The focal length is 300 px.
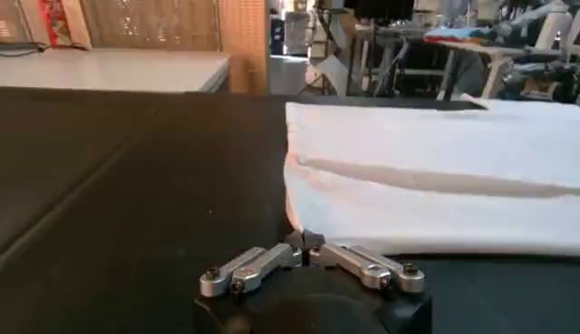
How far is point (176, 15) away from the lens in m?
1.203

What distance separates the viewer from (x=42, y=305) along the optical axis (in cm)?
17.6

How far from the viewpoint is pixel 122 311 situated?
0.568 feet

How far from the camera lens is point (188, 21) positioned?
47.73 inches

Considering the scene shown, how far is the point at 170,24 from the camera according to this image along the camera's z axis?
4.010 ft

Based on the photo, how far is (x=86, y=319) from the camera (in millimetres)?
169

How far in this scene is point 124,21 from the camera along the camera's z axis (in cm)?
123.4

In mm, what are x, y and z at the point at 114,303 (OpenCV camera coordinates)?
(-104, 81, 177)

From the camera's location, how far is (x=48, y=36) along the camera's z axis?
1.094m

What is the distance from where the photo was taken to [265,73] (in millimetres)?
1058
